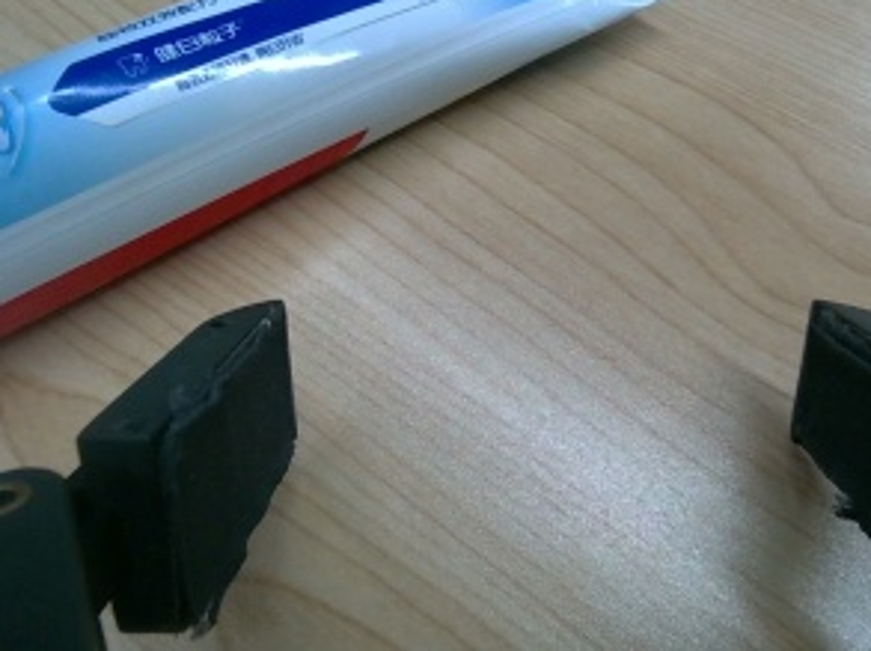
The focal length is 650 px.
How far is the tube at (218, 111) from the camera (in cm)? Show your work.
Actual span ≈ 3.7 cm
Endpoints: (167, 8), (263, 199)
Apparent span = √((263 - 167)² + (199 - 8)²) = 214 px
Distance = focal length · actual span / apparent span = 650 · 3.7 / 214 = 11.2 cm
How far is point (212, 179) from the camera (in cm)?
11.4
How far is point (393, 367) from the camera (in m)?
0.11
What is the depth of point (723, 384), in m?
0.11
